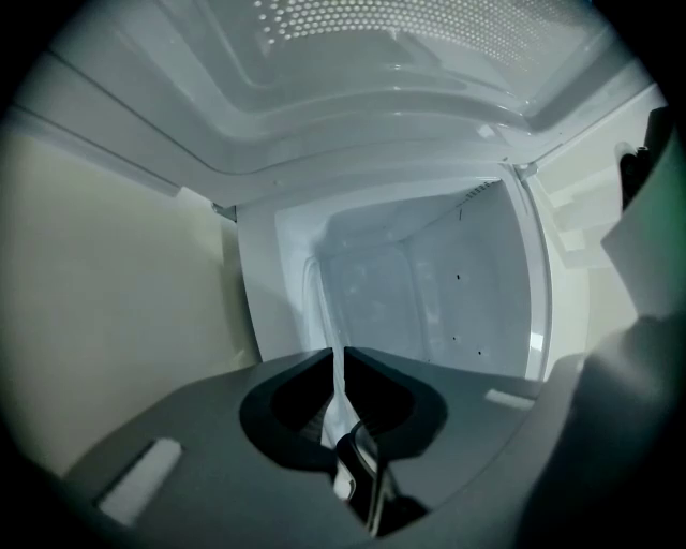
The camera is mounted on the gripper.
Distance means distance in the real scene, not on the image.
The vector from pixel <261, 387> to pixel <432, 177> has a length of 15 cm.
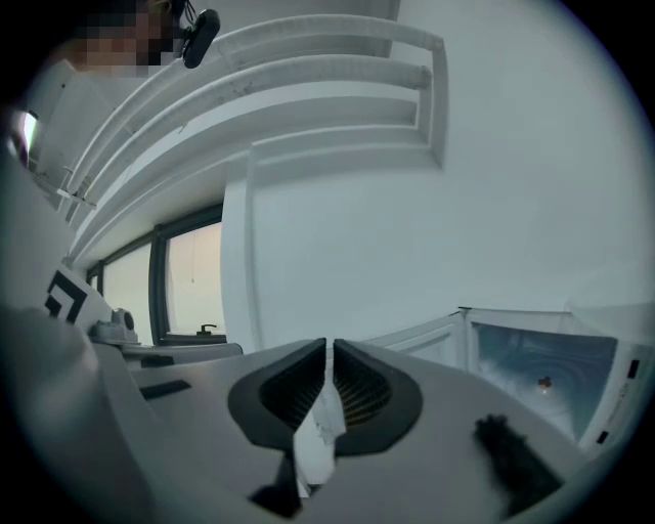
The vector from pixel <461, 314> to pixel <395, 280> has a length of 28 cm.
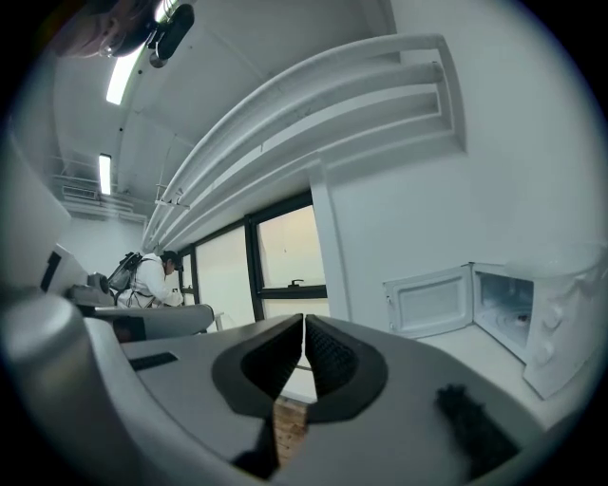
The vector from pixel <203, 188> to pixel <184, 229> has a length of 137 cm.
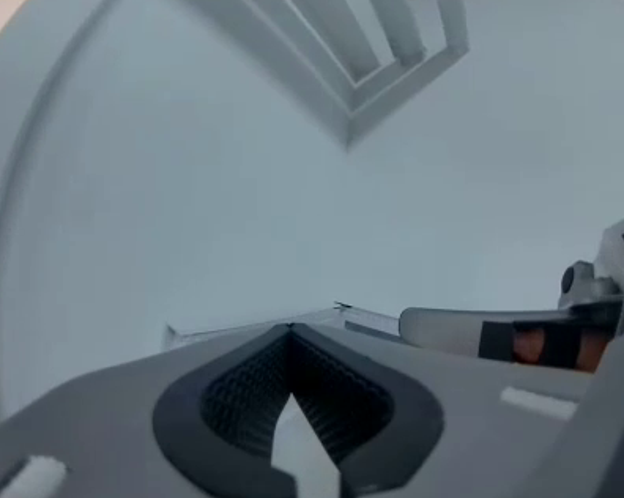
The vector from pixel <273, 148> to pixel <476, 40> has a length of 100 cm.
